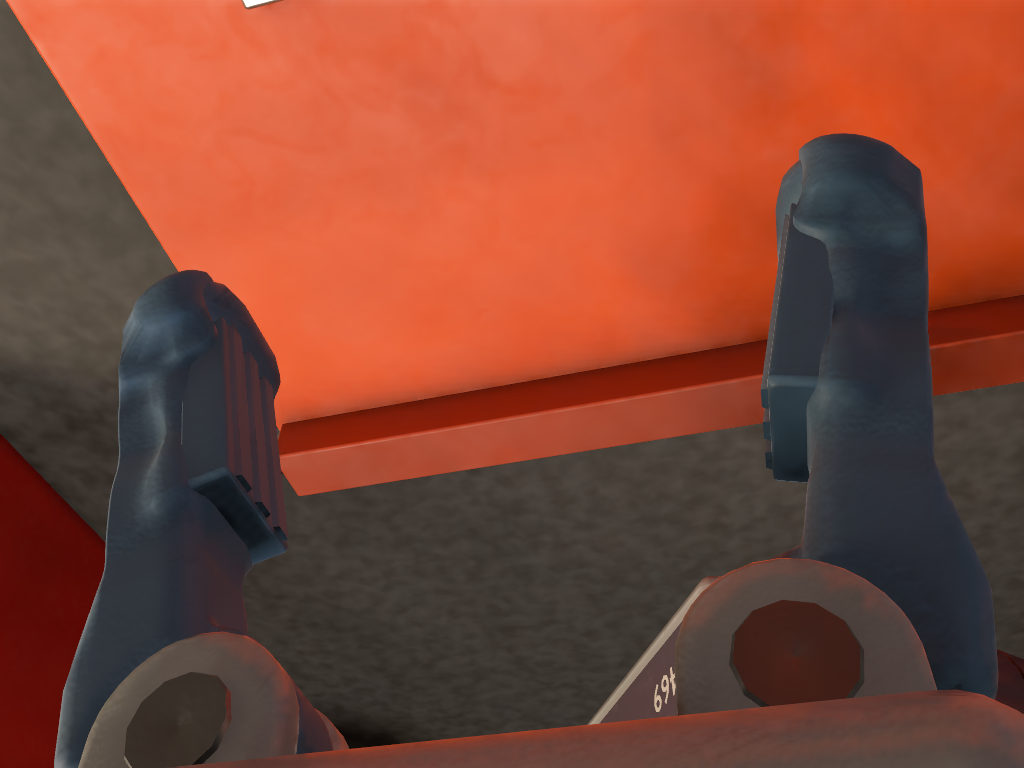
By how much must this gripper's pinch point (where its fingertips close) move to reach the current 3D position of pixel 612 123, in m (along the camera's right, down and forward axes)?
(0.048, -0.107, 0.289)

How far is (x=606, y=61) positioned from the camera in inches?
15.36

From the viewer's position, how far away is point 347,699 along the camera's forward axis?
104.15 inches

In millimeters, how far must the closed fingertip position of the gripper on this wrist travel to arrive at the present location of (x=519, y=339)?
384

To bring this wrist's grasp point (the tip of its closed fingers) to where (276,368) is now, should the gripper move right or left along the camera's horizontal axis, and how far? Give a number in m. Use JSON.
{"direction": "left", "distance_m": 0.034}

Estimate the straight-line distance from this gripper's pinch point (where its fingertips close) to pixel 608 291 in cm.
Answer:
36.4

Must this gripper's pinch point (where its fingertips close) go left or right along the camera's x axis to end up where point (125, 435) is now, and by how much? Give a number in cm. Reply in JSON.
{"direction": "left", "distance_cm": 4.6}

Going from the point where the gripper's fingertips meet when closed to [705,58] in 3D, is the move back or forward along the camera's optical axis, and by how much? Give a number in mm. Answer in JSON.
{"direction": "forward", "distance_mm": 267}

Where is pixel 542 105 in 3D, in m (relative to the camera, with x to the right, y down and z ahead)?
(0.014, -0.130, 0.405)

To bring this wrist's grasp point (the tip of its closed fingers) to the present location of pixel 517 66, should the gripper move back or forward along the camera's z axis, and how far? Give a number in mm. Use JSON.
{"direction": "forward", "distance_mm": 270}

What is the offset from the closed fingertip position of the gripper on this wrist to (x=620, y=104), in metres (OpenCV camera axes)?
(0.051, -0.114, 0.282)

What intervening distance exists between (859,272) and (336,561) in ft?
7.04

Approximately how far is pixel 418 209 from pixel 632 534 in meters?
1.70

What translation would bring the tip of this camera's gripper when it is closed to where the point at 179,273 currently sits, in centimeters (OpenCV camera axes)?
(-4.4, 0.1, -0.5)

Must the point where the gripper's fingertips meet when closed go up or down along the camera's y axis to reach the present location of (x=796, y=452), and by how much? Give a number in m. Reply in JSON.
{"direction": "down", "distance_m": 0.023}

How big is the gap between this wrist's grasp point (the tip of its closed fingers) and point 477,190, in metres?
0.33

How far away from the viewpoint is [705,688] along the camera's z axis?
0.208 feet

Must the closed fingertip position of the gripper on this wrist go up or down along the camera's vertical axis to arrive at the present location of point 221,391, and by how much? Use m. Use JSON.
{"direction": "down", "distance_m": 0.017}

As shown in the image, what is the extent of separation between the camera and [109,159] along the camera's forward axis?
16.77 inches

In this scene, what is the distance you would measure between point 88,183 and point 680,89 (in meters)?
1.28
